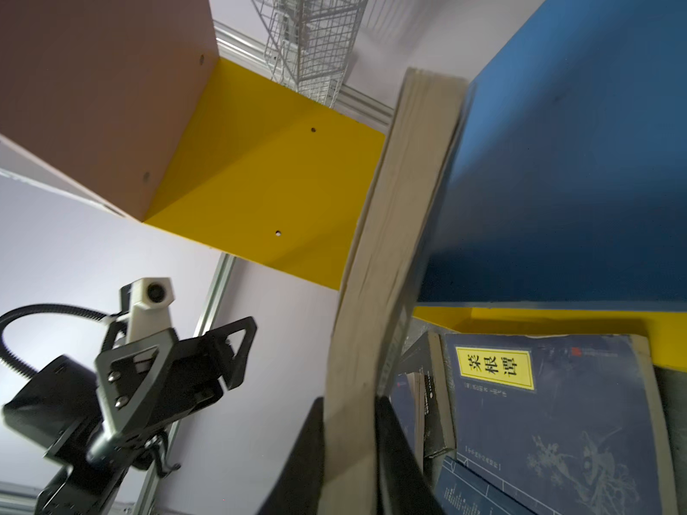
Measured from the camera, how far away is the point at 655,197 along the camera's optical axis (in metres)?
0.097

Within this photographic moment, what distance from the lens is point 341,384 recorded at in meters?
0.082

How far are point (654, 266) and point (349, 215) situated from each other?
276 millimetres

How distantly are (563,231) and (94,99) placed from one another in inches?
10.78

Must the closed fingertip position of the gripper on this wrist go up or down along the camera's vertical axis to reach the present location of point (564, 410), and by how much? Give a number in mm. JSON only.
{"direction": "down", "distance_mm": 64}

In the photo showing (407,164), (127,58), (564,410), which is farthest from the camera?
(564,410)

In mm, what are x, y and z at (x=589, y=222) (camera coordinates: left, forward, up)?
(-103, 118, 14)

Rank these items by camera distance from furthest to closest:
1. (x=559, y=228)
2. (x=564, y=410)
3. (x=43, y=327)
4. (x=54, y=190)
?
(x=43, y=327) > (x=54, y=190) > (x=564, y=410) > (x=559, y=228)

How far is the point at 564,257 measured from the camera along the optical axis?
0.408ft

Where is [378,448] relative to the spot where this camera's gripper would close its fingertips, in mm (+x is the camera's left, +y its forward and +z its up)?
(-9, -17, 0)

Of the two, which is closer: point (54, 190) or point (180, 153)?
point (54, 190)

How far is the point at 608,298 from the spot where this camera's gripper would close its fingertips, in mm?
101

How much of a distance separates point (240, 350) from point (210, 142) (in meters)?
0.215

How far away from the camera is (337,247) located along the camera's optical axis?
33.8 cm

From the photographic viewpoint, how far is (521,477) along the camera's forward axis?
25.1 cm

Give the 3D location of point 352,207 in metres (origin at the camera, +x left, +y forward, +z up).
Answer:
(-0.012, 0.349, 0.057)

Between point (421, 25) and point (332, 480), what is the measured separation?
21.02 inches

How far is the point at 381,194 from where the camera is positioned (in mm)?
91

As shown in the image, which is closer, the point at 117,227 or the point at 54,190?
the point at 54,190

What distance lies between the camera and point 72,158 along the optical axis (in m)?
0.181

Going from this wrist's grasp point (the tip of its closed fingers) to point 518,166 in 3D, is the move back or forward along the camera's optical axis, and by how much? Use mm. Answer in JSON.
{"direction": "forward", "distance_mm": 74}

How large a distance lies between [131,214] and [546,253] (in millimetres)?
319

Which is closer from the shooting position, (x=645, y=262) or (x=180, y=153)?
(x=645, y=262)

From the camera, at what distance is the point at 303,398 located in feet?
2.384

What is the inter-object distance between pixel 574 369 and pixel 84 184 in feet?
1.234

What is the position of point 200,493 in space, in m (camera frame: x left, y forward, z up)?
(0.339, 0.709, -0.524)

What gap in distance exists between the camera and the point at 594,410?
205mm
